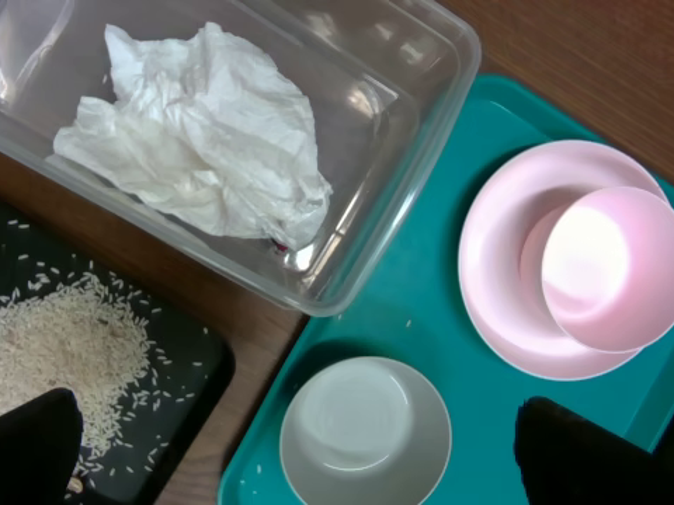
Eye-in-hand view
How far off is the bowl at (365,429) from whoever took this picture (cm)?
Answer: around 35.7 cm
Q: lateral offset of the bowl at (365,429) from the end effector's fingertips. Measure in cm.
Answer: right 5.2 cm
In the gripper's frame of reference, is the bowl at (365,429) up or down from the jaws' axis, and how much (cm)?
Answer: down 20.9 cm
